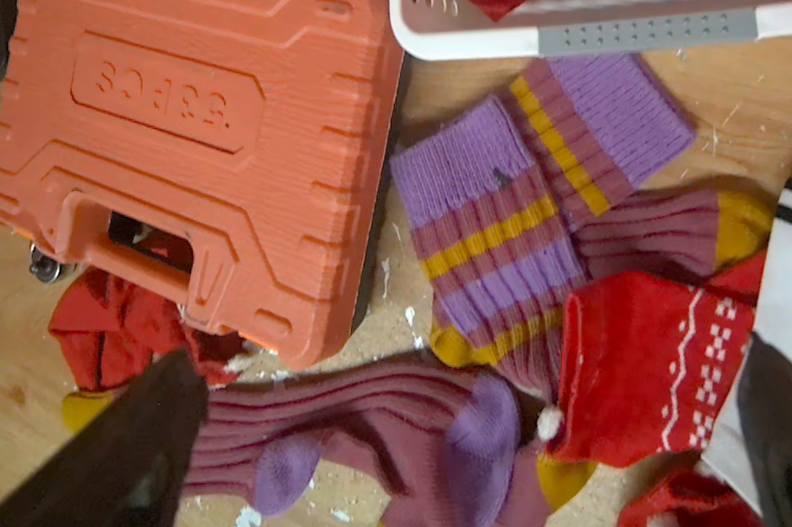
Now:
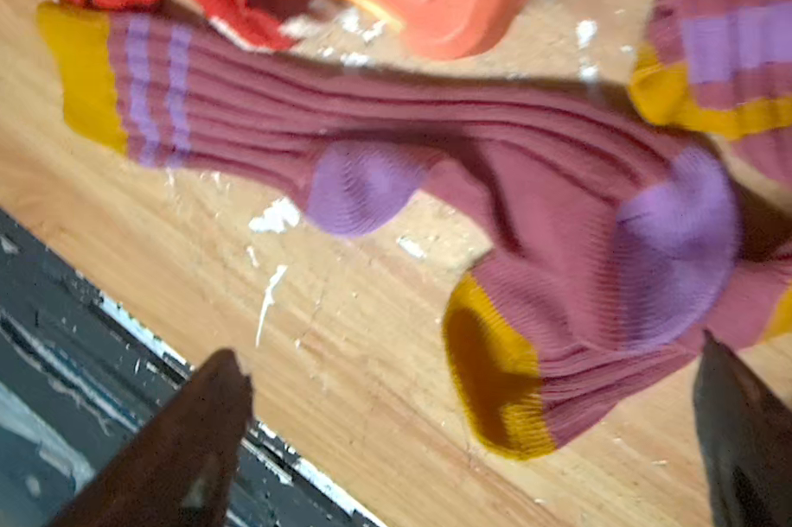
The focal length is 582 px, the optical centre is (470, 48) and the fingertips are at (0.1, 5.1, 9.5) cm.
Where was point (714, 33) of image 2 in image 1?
[459, 301]
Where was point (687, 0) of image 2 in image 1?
[437, 287]
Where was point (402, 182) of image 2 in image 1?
[308, 459]
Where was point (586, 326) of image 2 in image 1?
out of view
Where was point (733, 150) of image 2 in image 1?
[501, 371]
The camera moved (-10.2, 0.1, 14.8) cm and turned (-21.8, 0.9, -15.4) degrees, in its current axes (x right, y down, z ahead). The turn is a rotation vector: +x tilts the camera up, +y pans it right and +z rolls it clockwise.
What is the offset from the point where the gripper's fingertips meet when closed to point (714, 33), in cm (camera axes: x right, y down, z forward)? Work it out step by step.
Match in image 1: (459, 301)
Lens distortion: small
Corrected for the turn = (459, 301) rotated by (21.8, -0.9, 15.4) degrees = (418, 56)
Disparity in x = 418 - 714 = -296 px
Pixels from centre = 418 - 470 = -52 px
Depth = (focal length * move right - pixels from centre * move ahead) / disparity = (582 * (-10.2) - (-52) * 14.8) / (-296) = (-5936.4 - (-769.6)) / (-296) = -5166.8 / (-296) = 17.5 cm
Right of the camera = (x - centre x) * depth / focal length = (714 - 470) * 17.5 / 582 = 7.3 cm
Down from the camera = (y - centre y) * depth / focal length = (33 - 48) * 17.5 / 582 = -0.5 cm
Offset = (right, down, depth) - fingertips = (7.3, -0.5, 17.5) - (0.1, 5.1, 9.5) = (7.2, -5.6, 8.0) cm
Is that point where the fingertips would close? no
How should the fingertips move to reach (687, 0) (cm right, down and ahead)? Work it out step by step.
Match in image 1: (437, 287)
Lens distortion: small
Corrected for the turn = (437, 287) rotated by (21.8, -0.9, 15.4) degrees = (401, 39)
Disparity in x = 401 - 687 = -286 px
Pixels from centre = 401 - 470 = -69 px
Depth = (focal length * move right - pixels from centre * move ahead) / disparity = (582 * (-10.2) - (-69) * 14.8) / (-286) = (-5936.4 - (-1021.2)) / (-286) = -4915.2 / (-286) = 17.2 cm
Right of the camera = (x - centre x) * depth / focal length = (687 - 470) * 17.2 / 582 = 6.4 cm
Down from the camera = (y - centre y) * depth / focal length = (0 - 48) * 17.2 / 582 = -1.4 cm
Offset = (right, down, depth) - fingertips = (6.4, -1.4, 17.2) - (0.1, 5.1, 9.5) = (6.3, -6.5, 7.7) cm
Is that point where the fingertips would close? no
